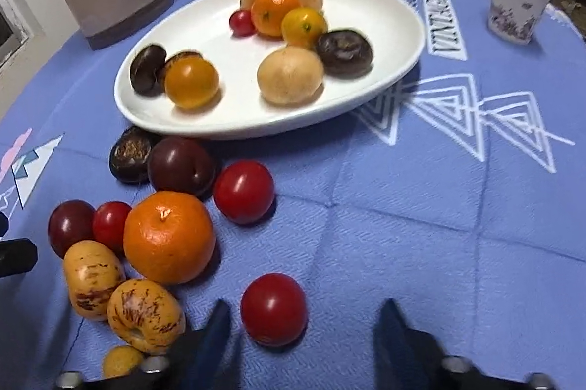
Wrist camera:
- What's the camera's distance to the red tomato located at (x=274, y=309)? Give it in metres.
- Close to 0.121 metres.
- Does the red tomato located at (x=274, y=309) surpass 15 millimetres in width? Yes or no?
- Yes.
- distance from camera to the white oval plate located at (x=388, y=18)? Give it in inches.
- The camera is 8.5 inches from the white oval plate located at (x=388, y=18).
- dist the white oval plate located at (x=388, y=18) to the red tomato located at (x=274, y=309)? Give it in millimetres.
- Somewhere around 255 millimetres.
